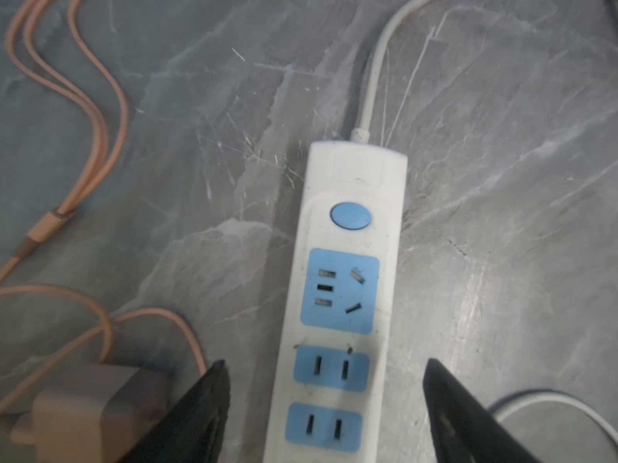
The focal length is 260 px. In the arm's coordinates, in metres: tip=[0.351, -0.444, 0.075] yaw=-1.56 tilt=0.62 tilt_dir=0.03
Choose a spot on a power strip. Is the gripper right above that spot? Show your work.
Power strip: at (343, 316)
Where the gripper would land: (330, 351)
Error right in the picture ≈ 0.006 m
Error up in the picture ≈ 0.015 m
Picture right, in the arm's axes = (cos(yaw), sin(yaw)) = (cos(-1.56), sin(-1.56)) = (0.011, -1.000)
Picture up, in the arm's axes = (-sin(yaw), cos(yaw)) = (1.000, 0.011)
Move = error right * picture right + error up * picture up = 0.006 * (0.011, -1.000) + 0.015 * (1.000, 0.011) = (0.015, -0.006) m
New position = tip + move = (0.351, -0.444) + (0.015, -0.006) = (0.366, -0.450) m
Distance to move = sqrt(0.015^2 + (-0.006)^2) = 0.016 m
Lined up (within 0.02 m)? 0.016 < 0.02, so yes
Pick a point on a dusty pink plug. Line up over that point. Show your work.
Dusty pink plug: at (86, 404)
Where the gripper would land: (330, 351)
Error right in the picture ≈ -0.107 m
Error up in the picture ≈ -0.020 m
Picture right, in the arm's axes = (cos(yaw), sin(yaw)) = (cos(-1.56), sin(-1.56)) = (0.011, -1.000)
Picture up, in the arm's axes = (-sin(yaw), cos(yaw)) = (1.000, 0.011)
Move = error right * picture right + error up * picture up = -0.107 * (0.011, -1.000) + (-0.020) * (1.000, 0.011) = (-0.021, 0.107) m
New position = tip + move = (0.351, -0.444) + (-0.021, 0.107) = (0.330, -0.337) m
Distance to move = sqrt((-0.021)^2 + 0.107^2) = 0.109 m
Already lined up (within 0.02 m)? 0.109 >= 0.02, so no
